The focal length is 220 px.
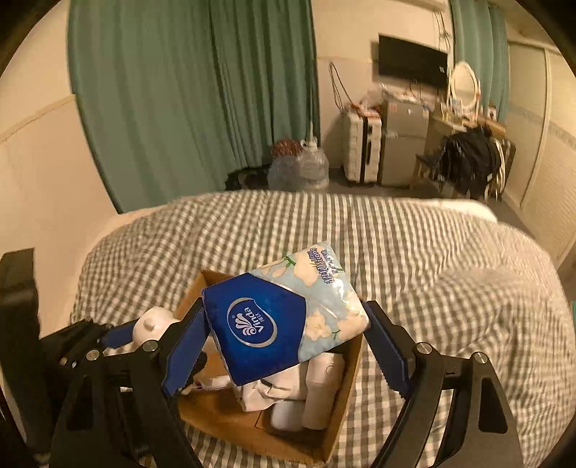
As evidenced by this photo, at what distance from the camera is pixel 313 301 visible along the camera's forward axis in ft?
0.32

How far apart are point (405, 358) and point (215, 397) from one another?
11.73 inches

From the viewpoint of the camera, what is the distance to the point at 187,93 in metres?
1.20

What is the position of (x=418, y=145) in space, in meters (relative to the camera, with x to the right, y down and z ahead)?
(1.142, -0.832, 1.559)

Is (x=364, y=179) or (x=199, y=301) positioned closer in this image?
(x=199, y=301)

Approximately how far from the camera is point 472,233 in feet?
1.36

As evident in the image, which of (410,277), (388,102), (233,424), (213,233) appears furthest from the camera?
(388,102)

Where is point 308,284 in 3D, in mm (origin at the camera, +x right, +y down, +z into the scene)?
(10, 20, 101)

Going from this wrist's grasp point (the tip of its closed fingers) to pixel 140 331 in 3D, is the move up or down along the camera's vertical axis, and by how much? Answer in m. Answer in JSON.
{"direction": "down", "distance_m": 0.036}

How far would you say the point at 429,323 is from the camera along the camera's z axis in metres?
0.26

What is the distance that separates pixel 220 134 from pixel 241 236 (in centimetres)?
180.5

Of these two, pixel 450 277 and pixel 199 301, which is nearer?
pixel 199 301

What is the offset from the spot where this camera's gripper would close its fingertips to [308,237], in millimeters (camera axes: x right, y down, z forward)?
(40, -45, 306)

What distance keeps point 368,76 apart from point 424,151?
85.8cm

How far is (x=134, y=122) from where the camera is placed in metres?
0.79

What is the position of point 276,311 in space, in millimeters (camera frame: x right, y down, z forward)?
(-5, 31, 96)

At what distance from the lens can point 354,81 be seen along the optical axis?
1.59m

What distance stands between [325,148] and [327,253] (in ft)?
7.29

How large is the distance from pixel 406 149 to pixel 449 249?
5.266 feet

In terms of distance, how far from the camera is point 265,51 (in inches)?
59.63

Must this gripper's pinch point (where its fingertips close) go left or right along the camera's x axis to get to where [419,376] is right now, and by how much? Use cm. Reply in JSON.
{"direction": "right", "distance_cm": 4.3}

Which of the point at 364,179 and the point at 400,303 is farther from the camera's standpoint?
the point at 364,179

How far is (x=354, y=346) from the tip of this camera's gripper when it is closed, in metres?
0.14

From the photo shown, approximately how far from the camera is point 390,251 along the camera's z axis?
15.29 inches

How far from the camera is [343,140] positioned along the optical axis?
178.5 cm

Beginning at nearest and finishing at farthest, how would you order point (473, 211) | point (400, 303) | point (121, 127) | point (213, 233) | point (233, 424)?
point (233, 424), point (400, 303), point (213, 233), point (473, 211), point (121, 127)

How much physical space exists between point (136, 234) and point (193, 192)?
1.06 metres
